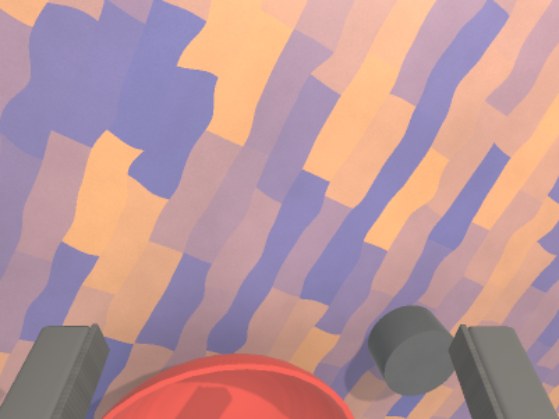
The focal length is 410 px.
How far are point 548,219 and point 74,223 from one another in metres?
0.25

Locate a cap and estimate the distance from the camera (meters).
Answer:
(411, 350), 0.216 meters

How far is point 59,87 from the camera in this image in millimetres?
159

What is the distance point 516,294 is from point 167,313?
20.6 cm

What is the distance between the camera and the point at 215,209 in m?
0.19

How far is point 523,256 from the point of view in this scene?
23.8cm

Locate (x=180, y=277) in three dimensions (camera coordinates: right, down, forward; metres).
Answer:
(-0.048, 0.033, 0.200)

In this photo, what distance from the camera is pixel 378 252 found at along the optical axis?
0.22 m

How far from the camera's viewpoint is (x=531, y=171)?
21.6 centimetres

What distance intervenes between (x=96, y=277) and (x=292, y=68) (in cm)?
13.0

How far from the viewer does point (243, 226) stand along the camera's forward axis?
0.643 feet

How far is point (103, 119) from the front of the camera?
16.7 centimetres

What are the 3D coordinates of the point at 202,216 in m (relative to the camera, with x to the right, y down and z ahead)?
(-0.036, 0.003, 0.190)

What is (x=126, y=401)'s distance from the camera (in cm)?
17.4

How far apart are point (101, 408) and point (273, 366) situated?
0.11 m
